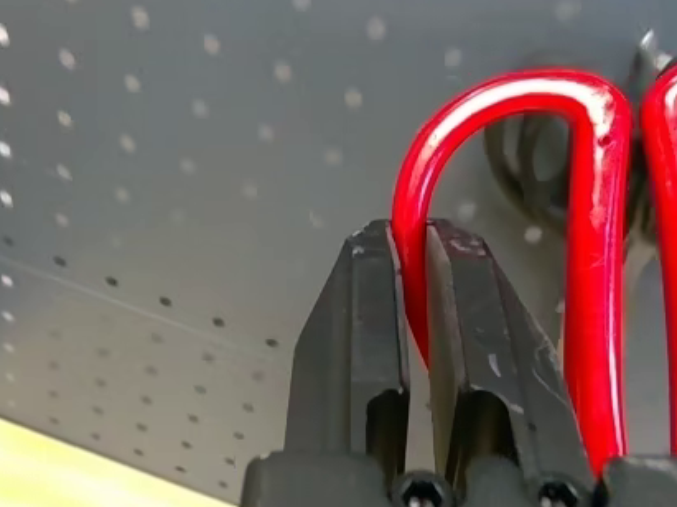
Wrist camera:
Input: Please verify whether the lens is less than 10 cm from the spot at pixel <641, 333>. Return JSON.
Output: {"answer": false}
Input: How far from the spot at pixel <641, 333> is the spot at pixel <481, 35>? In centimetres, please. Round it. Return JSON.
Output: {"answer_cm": 13}
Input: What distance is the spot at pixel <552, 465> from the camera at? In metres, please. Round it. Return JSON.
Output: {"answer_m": 0.07}
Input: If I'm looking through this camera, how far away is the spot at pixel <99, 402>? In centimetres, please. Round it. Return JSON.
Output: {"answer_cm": 33}
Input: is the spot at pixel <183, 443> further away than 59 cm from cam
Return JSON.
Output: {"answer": false}
